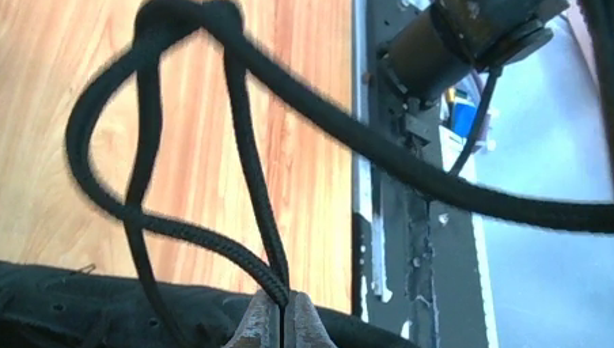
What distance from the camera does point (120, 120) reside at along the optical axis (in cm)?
33.4

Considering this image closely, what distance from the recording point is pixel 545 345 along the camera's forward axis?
469mm

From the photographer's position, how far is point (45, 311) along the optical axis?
175 mm

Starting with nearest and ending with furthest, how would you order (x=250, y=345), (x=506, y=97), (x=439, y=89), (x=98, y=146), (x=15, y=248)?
1. (x=250, y=345)
2. (x=15, y=248)
3. (x=98, y=146)
4. (x=439, y=89)
5. (x=506, y=97)

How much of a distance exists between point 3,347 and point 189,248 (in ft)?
0.495

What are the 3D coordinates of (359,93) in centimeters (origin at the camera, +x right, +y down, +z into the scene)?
(4.1, -6.4, 48.2)

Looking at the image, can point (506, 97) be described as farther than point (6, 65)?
Yes

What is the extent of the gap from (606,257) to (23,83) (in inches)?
21.80

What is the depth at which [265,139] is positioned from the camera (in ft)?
1.295

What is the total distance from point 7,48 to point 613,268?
574 mm

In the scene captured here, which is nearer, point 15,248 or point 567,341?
point 15,248

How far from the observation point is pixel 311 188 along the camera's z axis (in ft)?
1.307

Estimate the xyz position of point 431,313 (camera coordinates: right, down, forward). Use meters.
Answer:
(0.087, 0.099, 0.410)

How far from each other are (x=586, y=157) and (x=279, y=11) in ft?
1.357

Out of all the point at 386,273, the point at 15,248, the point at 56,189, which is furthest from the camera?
the point at 386,273

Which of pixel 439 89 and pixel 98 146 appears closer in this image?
pixel 98 146

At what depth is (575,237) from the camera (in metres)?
0.578

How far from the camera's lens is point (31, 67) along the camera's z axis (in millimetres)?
317

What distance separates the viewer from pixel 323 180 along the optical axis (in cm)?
41.0

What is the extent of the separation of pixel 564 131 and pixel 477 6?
0.313 m

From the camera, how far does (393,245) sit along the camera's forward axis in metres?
0.423

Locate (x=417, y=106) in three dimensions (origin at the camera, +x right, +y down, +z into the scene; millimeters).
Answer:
(91, -55, 499)

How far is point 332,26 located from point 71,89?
243 millimetres
